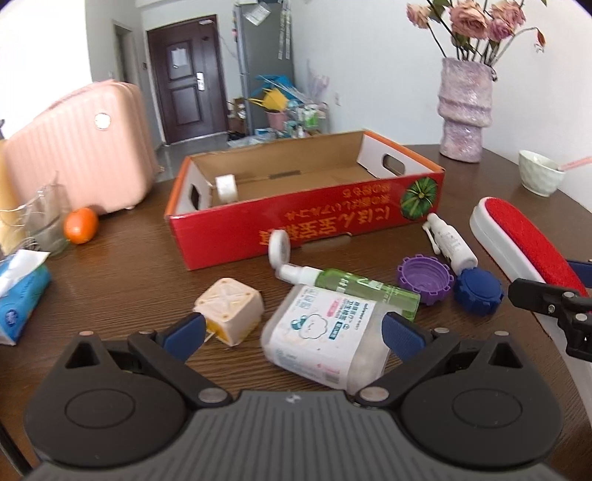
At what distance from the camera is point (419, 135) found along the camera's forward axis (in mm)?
1008

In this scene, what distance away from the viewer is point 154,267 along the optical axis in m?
0.31

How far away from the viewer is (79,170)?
0.36 metres

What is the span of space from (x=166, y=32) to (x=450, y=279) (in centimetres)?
499.7

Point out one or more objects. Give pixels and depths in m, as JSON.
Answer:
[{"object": "small white bottle", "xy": [449, 244], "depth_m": 0.264}, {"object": "purple screw cap", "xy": [425, 273], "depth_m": 0.239}, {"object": "cream cube-shaped plug adapter", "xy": [231, 310], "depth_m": 0.204}, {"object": "white label", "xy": [326, 337], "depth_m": 0.167}, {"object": "dark blue screw cap", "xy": [479, 291], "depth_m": 0.214}]

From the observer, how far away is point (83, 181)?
37.8 cm

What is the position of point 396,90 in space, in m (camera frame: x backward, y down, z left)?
(-1.056, -0.711, -0.464)

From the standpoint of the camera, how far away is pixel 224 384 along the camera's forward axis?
185 millimetres

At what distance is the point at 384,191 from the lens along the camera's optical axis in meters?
0.30

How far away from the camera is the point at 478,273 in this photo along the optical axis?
23.2cm

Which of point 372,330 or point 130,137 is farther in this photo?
point 130,137

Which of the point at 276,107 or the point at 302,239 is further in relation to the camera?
the point at 276,107

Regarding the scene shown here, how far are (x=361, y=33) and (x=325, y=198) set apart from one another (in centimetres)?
144.3

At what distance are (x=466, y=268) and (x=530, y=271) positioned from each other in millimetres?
115

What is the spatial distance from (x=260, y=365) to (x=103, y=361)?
0.495 feet

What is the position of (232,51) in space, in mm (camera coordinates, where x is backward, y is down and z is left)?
(-3575, -3140, 1004)

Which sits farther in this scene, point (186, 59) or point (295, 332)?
point (186, 59)

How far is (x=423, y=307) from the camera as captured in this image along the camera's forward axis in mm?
229
